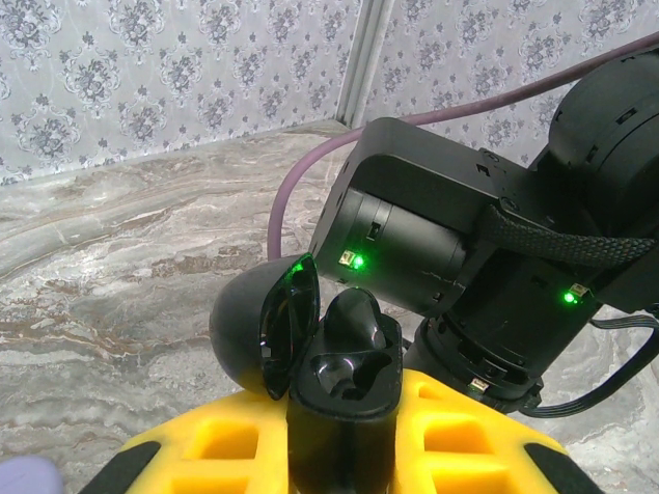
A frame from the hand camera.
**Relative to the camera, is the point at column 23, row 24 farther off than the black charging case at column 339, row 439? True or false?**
true

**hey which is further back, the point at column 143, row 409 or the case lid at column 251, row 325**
point at column 143, row 409

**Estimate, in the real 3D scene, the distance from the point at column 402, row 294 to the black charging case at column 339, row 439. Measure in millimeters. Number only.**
104

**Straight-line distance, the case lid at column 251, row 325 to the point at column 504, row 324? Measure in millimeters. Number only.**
135

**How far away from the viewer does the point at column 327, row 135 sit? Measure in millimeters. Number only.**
747

